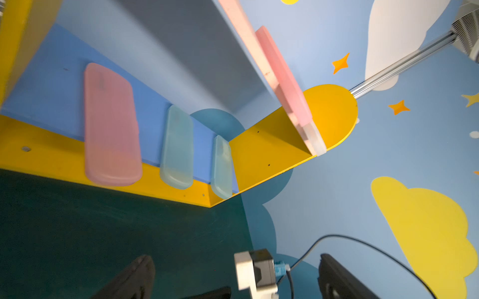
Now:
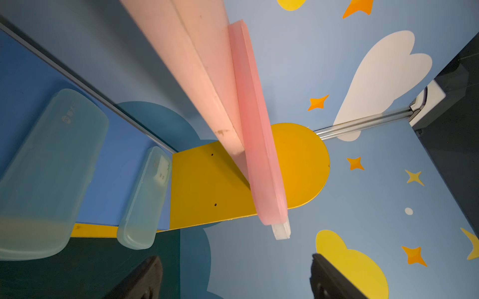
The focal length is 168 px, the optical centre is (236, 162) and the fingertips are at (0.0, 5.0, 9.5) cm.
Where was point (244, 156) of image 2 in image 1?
[279, 87]
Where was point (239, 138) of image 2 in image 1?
[275, 76]
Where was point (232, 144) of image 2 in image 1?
[273, 81]
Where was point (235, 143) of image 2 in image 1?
[274, 79]
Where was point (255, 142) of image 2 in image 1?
[283, 77]
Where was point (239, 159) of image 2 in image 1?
[277, 90]
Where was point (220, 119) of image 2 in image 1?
[265, 65]
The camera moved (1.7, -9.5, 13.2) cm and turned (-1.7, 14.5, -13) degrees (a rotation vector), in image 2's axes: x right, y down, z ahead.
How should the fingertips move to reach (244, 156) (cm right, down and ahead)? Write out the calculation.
Same point in image 1: (279, 87)
Lens distortion: small, but non-square pixels can throw off triangulation
Depth by eye: about 12.7 cm
Right of the camera = (x - centre x) * depth / focal length = (244 - 236) * 12.7 / 168 = 0.6 cm
Down from the camera = (y - centre y) * depth / focal length = (156 - 162) * 12.7 / 168 = -0.5 cm
Offset = (right, down, depth) - fingertips = (0.6, -0.5, 12.7) - (0.0, 5.0, 9.5) = (0.6, -5.5, 3.2) cm
Would closing now pinch that exact spot? no
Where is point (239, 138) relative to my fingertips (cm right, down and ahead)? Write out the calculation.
Same point in image 1: (275, 76)
Lens distortion: small, but non-square pixels can throw off triangulation
Depth by eye: about 10.9 cm
Right of the camera: about 0.2 cm
Down from the camera: about -1.4 cm
Offset = (right, down, depth) - fingertips = (0.2, -1.4, 10.9) - (0.0, 5.0, 9.5) = (0.2, -6.4, 1.4) cm
Would closing now pinch that exact spot? no
